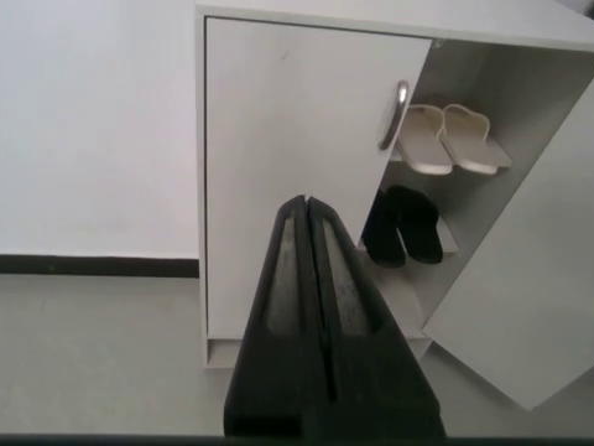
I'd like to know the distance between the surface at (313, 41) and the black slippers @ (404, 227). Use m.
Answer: Just about 0.475 m.
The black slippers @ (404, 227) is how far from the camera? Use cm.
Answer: Close to 80.1 cm.
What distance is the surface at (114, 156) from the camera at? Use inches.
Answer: I'd estimate 30.6 in.
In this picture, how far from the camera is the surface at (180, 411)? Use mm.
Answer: Looks like 806 mm.
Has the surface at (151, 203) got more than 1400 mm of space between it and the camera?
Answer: No
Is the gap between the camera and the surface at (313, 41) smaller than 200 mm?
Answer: No
